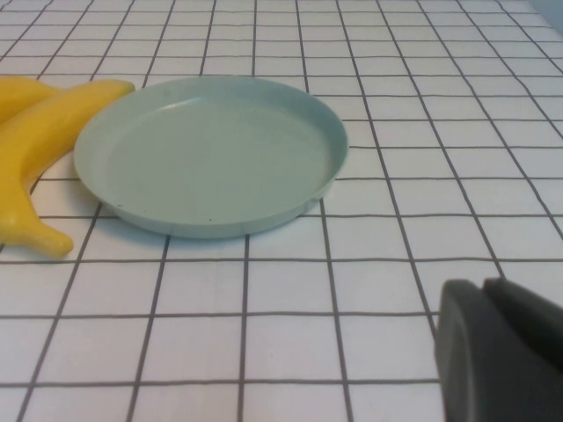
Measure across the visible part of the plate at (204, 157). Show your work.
Real size ≈ 18.5 cm
Opposite edges: (74, 157), (345, 157)
Apparent size = 345 - 74 = 271 px
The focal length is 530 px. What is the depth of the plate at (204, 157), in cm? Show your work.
Depth = focal length × real size / apparent size = 530 × 18.5 / 271 = 36.2 cm
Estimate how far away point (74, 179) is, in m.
0.371
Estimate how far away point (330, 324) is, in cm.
27.8
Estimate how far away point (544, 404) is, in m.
0.068
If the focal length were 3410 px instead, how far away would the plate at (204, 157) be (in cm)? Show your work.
Depth = focal length × real size / apparent size = 3410 × 18.5 / 271 = 232.8 cm
